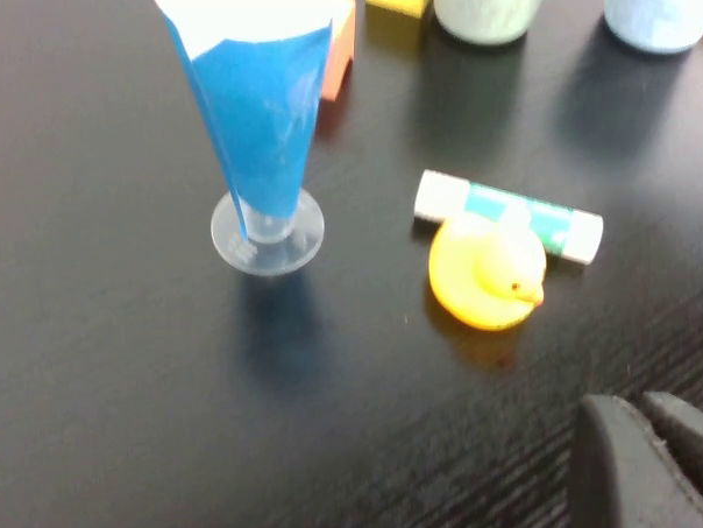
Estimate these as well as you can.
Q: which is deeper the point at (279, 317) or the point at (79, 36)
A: the point at (79, 36)
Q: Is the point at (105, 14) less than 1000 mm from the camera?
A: yes
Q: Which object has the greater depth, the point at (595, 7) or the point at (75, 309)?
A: the point at (595, 7)
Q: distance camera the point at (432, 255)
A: 316 mm
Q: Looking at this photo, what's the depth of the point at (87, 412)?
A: 279 mm
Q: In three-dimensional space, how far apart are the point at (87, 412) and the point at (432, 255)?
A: 156 mm
